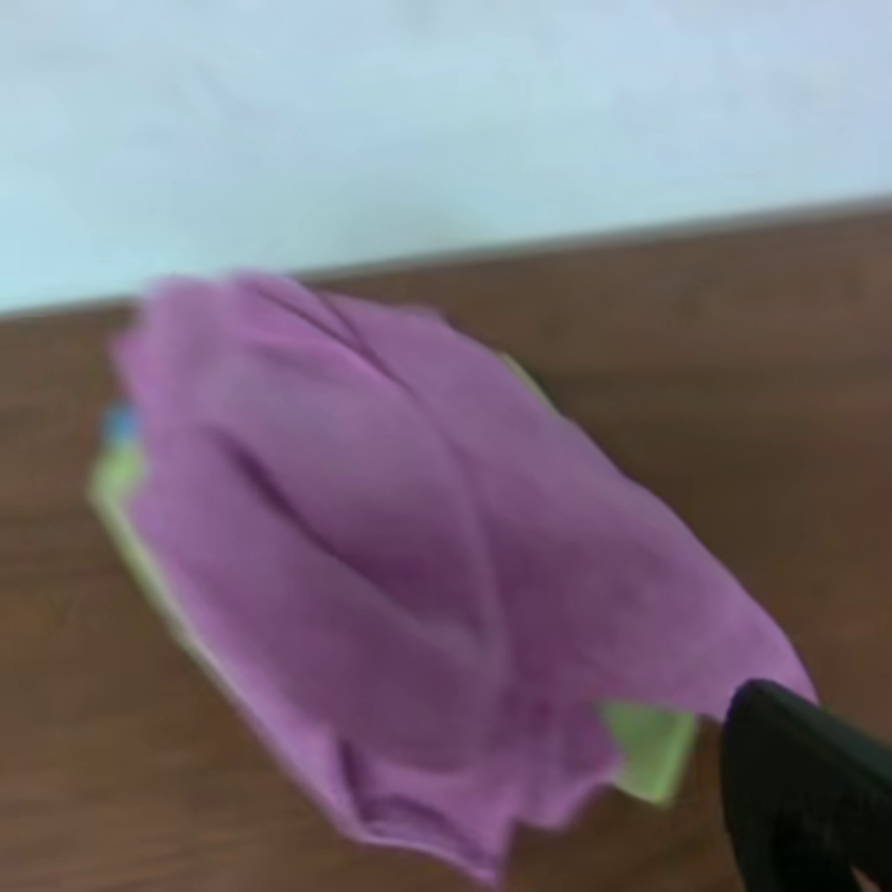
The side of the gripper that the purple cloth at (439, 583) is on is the right.
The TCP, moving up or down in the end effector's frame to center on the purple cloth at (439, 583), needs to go 7.0 centimetres down.
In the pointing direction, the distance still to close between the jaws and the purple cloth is 13.5 centimetres.
